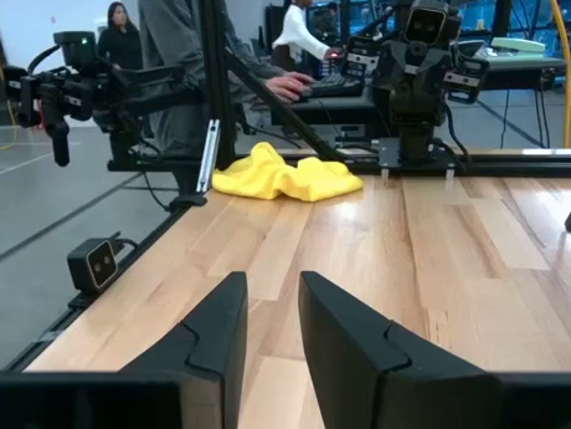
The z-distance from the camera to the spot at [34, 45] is 4667 millimetres.
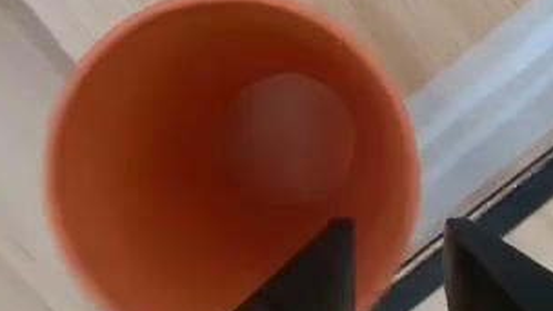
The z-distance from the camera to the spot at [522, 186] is 184 millimetres.
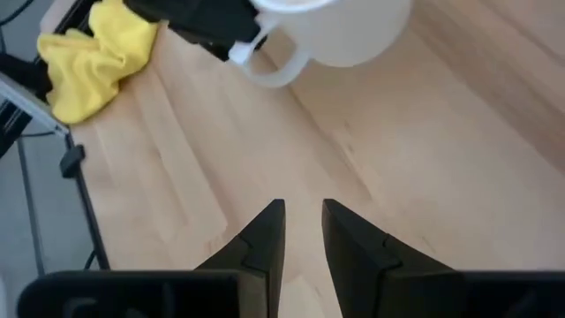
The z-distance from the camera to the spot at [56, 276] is 35 millimetres.
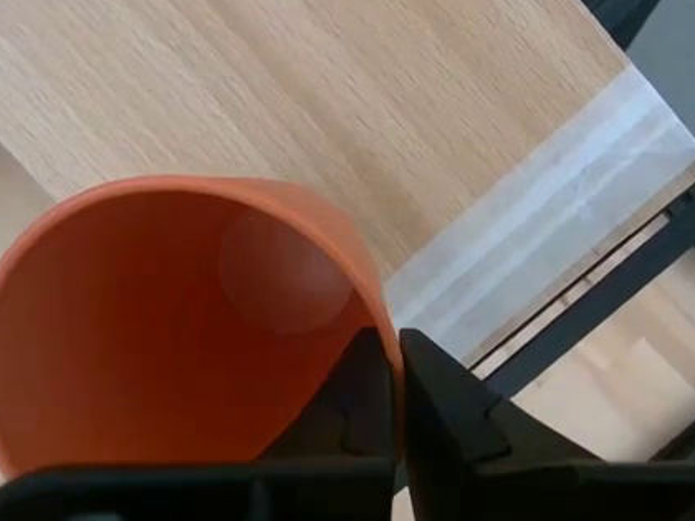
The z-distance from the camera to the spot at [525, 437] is 64 millimetres.
